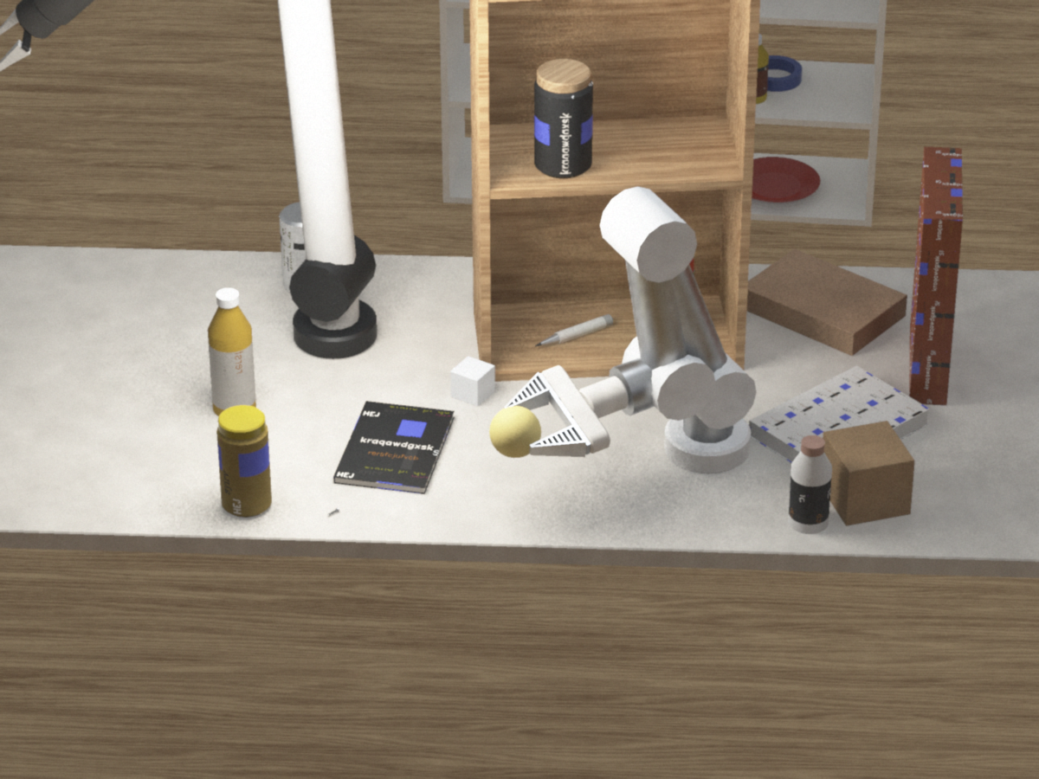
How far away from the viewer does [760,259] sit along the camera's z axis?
6248 mm

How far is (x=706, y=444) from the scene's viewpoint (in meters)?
4.297

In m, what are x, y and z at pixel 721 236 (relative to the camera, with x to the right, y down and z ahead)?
(0.284, -0.215, 4.581)

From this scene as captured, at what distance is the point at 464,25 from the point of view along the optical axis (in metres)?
7.037

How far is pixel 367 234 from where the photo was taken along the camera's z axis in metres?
6.324

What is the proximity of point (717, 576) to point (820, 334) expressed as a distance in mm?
958

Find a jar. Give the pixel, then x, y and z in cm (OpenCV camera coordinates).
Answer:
(244,461), at (-35.1, 9.2, 416.8)

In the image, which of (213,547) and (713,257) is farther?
(713,257)

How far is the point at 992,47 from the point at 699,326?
295.0 centimetres

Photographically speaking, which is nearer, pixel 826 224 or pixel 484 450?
pixel 484 450

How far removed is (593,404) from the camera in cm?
418.1

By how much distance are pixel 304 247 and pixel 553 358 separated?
40.0 cm

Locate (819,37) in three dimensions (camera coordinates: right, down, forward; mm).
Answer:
(643, -754, 6988)

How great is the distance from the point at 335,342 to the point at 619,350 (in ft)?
1.291

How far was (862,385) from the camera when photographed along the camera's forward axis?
4426mm

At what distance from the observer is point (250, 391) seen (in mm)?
4399

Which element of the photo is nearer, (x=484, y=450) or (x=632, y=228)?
(x=632, y=228)

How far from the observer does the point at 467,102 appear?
629.2cm
